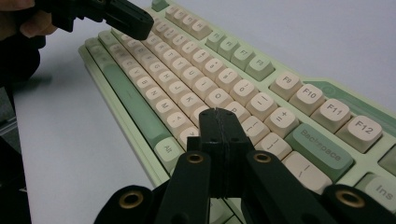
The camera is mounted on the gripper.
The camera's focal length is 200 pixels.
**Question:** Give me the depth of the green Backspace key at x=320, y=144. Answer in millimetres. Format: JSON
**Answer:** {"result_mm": 123}

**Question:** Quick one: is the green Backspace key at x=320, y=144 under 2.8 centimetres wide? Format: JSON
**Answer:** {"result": true}

